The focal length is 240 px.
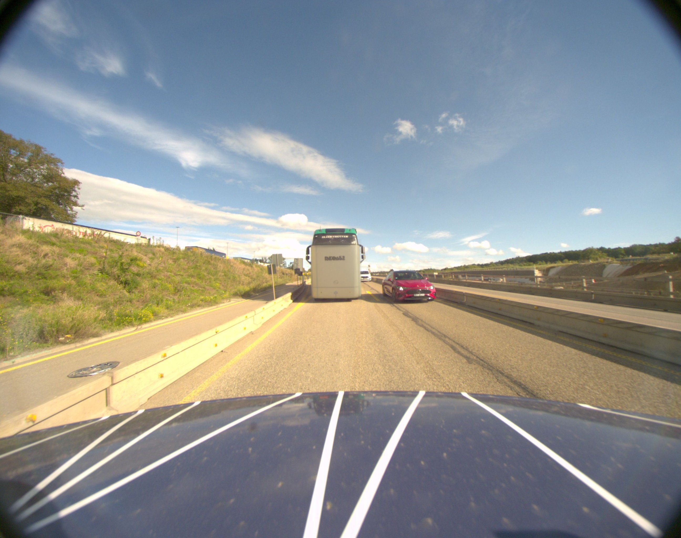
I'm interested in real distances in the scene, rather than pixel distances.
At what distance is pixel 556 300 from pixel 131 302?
68.3ft

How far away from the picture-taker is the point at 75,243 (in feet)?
42.4

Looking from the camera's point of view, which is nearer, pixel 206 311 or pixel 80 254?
pixel 206 311

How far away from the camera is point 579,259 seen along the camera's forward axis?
74.6 meters

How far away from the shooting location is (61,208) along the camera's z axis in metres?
28.3

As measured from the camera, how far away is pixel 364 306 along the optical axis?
11.0 meters

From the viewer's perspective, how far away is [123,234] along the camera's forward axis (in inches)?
1383

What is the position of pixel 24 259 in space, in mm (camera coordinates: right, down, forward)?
(-12087, -446, 9093)

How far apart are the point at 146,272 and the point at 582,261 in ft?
339

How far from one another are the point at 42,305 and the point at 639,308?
867 inches

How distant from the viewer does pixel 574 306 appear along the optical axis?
34.1 ft

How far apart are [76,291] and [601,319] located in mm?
18049

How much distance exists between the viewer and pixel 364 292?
56.9ft

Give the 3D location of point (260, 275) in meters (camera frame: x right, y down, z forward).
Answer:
(-12.14, 0.58, 35.55)

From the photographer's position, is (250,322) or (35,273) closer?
(250,322)

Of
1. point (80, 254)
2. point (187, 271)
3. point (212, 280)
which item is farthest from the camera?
point (212, 280)

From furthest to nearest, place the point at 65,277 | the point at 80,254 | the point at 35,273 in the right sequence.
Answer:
the point at 80,254, the point at 65,277, the point at 35,273

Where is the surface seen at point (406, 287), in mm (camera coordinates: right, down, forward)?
(3027, 760, 11226)

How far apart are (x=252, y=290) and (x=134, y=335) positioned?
9.97m

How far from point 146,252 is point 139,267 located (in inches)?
145

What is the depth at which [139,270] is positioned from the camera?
14.5 m

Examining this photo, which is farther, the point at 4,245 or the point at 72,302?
the point at 4,245

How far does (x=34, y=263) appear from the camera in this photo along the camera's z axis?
9.78 metres
